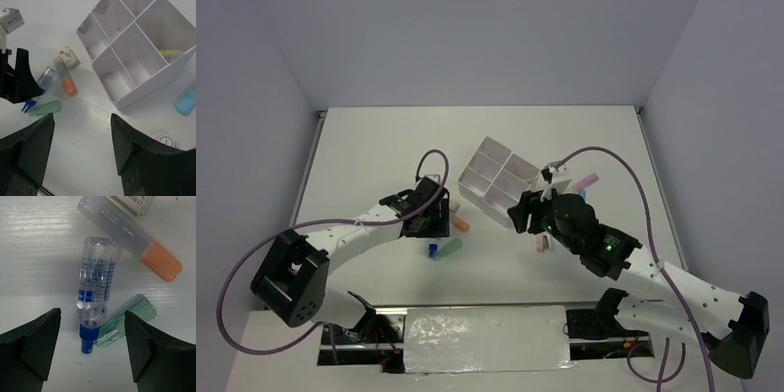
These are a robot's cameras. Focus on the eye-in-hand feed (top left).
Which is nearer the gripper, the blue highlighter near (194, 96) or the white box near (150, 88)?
The white box

